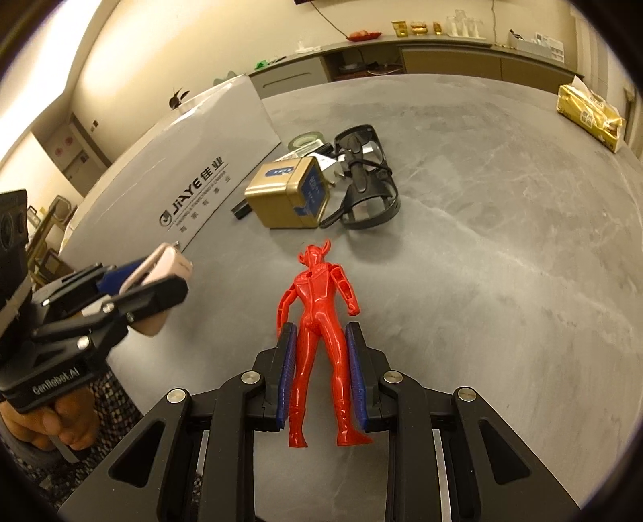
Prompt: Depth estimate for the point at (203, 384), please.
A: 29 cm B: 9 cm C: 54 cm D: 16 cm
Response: D

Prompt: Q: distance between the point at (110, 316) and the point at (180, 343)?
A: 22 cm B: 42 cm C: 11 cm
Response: C

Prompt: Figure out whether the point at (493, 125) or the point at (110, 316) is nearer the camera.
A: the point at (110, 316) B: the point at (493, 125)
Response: A

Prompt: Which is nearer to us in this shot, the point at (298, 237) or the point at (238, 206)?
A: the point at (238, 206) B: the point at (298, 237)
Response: B

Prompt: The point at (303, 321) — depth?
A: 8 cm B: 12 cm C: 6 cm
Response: B

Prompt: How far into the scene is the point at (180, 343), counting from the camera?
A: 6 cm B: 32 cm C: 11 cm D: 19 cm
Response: D

